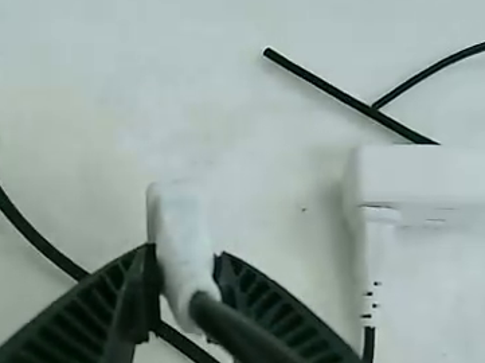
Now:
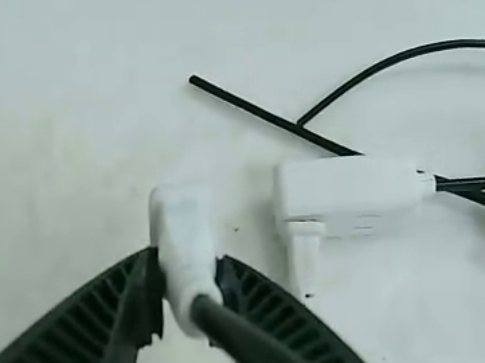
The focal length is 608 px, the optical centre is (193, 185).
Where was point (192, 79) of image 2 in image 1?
[267, 53]
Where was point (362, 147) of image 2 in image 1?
[439, 136]
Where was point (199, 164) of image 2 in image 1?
[269, 141]
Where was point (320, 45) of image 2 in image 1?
[401, 27]
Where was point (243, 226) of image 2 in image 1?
[311, 207]
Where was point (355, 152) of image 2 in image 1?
[431, 141]
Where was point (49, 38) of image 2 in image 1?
[123, 0]
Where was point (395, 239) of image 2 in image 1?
[468, 234]
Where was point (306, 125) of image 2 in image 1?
[382, 109]
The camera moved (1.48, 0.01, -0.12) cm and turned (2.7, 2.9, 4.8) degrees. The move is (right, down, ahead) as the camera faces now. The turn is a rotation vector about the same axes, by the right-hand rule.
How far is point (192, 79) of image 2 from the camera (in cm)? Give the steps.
Match in image 1: (267, 53)
Lens distortion: small
Without the rotation = (267, 53) rotated by (-2.7, -2.9, -4.8) degrees = (225, 79)
Shift in x = 225 - 192 = 33 px
Pixels from centre = 225 - 193 = 32 px
Depth = (focal length * move right - pixels from centre * move ahead) / shift = (608 * 1.48 - 32 * (-0.12)) / 33 = (899.84 - (-3.84)) / 33 = 903.68 / 33 = 27.4 cm
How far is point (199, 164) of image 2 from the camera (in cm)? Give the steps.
Match in image 1: (269, 141)
Lens distortion: small
Without the rotation = (269, 141) rotated by (-2.7, -2.9, -4.8) degrees = (235, 165)
Shift in x = 235 - 199 = 36 px
Pixels from centre = 235 - 193 = 42 px
Depth = (focal length * move right - pixels from centre * move ahead) / shift = (608 * 1.48 - 42 * (-0.12)) / 36 = (899.84 - (-5.04)) / 36 = 904.88 / 36 = 25.1 cm
